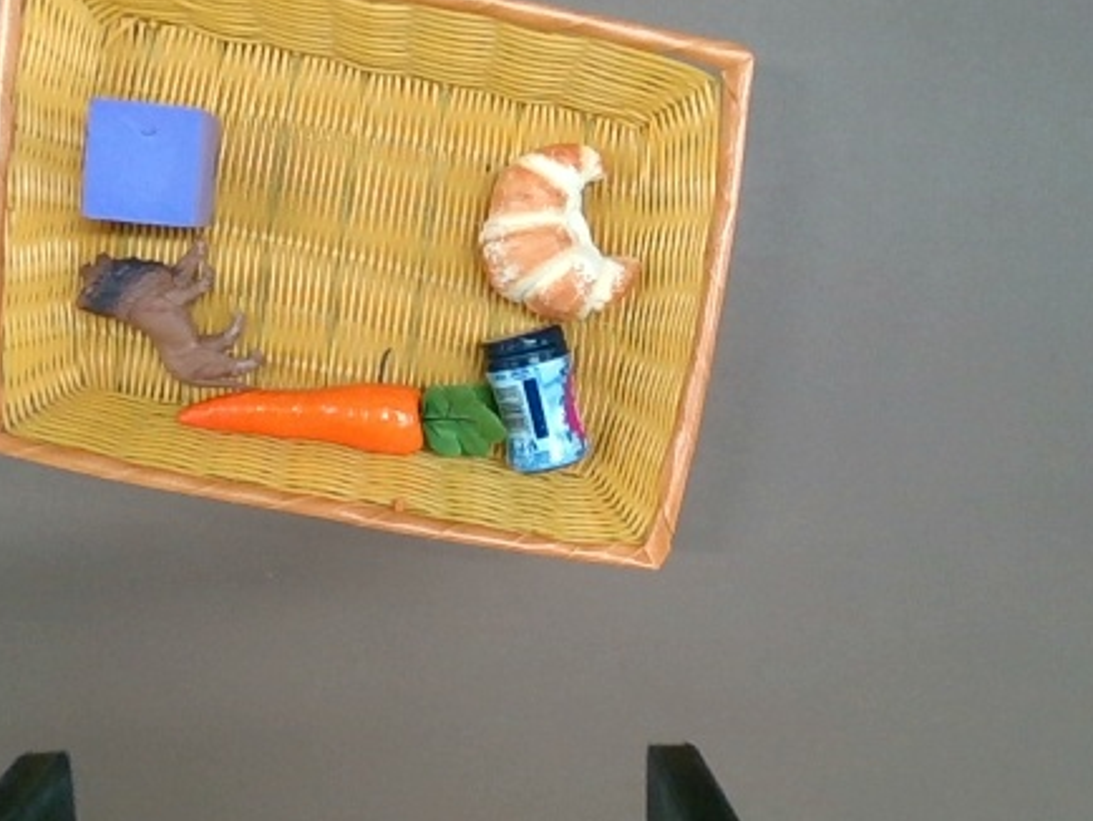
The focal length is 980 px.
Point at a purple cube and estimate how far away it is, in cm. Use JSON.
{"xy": [152, 152], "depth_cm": 50.3}
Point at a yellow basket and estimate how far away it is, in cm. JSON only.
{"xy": [368, 94], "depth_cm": 55.7}
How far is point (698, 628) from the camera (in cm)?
59.8
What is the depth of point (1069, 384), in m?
0.582
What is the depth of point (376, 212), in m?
0.566
